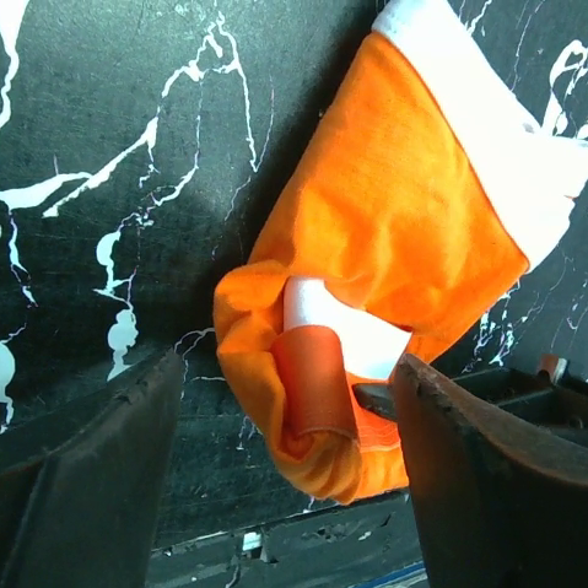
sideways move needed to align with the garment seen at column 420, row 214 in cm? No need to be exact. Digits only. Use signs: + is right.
4
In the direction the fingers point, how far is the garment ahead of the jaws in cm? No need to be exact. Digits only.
4
